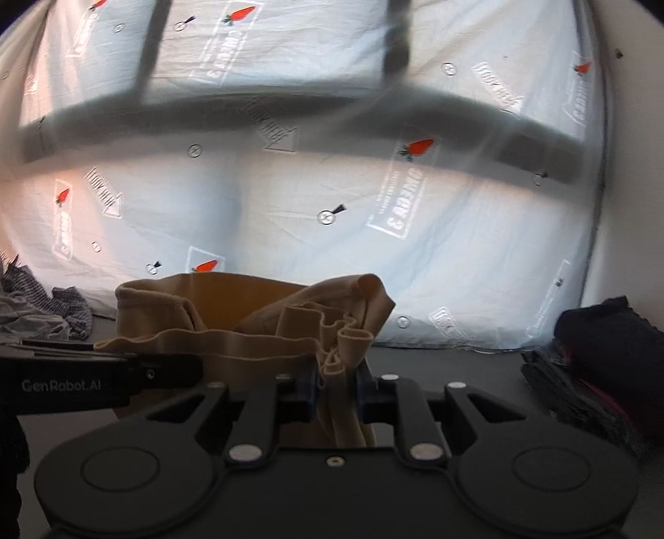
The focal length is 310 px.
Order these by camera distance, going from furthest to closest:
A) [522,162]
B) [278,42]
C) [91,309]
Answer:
[91,309] > [522,162] > [278,42]

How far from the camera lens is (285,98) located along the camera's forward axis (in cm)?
50.0

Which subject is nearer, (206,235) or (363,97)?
(363,97)

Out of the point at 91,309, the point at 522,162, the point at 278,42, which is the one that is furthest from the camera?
the point at 91,309

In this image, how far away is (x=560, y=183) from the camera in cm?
55.7

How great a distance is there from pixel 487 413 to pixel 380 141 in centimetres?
55.7

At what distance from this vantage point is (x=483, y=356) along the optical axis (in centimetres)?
66.8

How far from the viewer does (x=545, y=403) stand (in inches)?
18.67

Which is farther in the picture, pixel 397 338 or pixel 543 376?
pixel 397 338

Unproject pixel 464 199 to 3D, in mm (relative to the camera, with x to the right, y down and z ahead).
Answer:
(256, -183, 577)

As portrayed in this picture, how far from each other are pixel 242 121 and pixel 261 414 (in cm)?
58.7

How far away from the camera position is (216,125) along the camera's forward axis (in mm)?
509

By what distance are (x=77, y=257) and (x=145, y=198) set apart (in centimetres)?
31.1

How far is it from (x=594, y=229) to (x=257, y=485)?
890 millimetres

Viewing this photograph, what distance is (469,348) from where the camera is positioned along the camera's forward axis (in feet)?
2.272

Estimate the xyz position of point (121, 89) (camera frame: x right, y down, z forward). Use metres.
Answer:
(-0.493, -0.452, 0.458)

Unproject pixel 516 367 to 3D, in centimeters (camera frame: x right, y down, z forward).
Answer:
(42.1, 18.7, 62.8)

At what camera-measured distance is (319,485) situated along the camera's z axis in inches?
1.89

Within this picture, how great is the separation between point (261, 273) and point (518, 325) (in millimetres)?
628

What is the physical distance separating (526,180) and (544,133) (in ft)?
0.432

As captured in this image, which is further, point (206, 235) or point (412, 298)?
point (412, 298)

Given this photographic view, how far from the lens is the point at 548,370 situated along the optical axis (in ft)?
1.605

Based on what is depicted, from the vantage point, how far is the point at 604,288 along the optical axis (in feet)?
1.940
